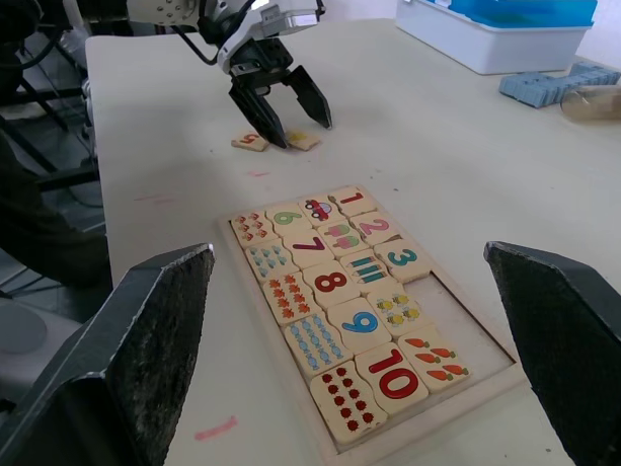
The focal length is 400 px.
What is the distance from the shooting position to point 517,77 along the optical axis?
513 millimetres

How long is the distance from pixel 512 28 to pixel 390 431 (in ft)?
1.872

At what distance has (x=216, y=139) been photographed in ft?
1.350

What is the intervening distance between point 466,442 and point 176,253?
17.2 centimetres

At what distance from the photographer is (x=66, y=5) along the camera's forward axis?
345 mm

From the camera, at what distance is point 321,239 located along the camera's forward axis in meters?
0.293

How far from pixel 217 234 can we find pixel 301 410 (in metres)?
0.150

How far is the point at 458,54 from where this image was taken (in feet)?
2.045

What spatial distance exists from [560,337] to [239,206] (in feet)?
0.914

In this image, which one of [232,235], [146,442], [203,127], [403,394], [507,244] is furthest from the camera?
[203,127]

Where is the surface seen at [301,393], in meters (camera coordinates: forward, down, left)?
(0.203, 0.083, 0.005)

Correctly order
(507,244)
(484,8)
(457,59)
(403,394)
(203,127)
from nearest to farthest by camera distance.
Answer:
(507,244) < (403,394) < (203,127) < (484,8) < (457,59)

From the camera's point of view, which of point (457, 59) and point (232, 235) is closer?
point (232, 235)

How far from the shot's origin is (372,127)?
44.3cm

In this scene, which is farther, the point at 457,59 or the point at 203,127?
the point at 457,59

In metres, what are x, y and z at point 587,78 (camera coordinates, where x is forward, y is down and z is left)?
(0.521, -0.208, -0.372)

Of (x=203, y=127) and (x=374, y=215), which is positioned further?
(x=203, y=127)

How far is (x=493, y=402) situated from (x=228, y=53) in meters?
0.359

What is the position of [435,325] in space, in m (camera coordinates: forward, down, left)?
(0.235, 0.055, -0.074)

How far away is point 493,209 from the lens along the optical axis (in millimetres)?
330

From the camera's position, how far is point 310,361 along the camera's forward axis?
215 mm

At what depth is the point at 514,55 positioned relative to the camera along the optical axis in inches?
22.43

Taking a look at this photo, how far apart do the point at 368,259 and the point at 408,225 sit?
0.058m
